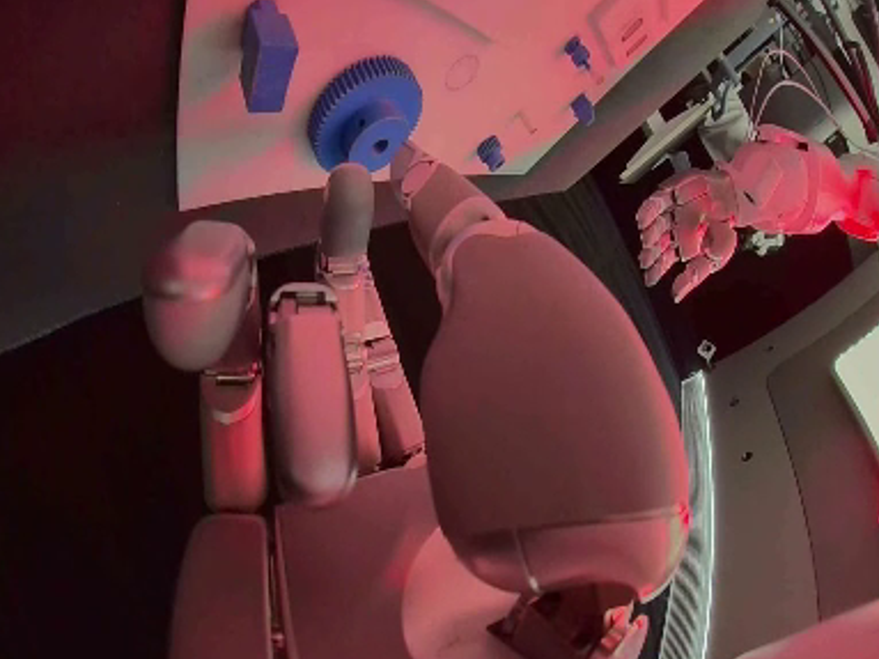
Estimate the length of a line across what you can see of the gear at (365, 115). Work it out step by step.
True size: about 5.8 cm
Edge pixels: (319, 162), (410, 71)
Size in the image = sqrt((410 - 319)^2 + (162 - 71)^2) = 129 px
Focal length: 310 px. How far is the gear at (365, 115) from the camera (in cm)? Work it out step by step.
Depth = focal length * true size / size in the image = 310 * 5.8 / 129 = 13.9 cm
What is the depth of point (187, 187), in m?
0.13
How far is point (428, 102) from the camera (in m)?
0.18
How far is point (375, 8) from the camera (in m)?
0.11
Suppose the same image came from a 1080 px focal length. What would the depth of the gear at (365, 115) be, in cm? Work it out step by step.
Depth = focal length * true size / size in the image = 1080 * 5.8 / 129 = 48.6 cm
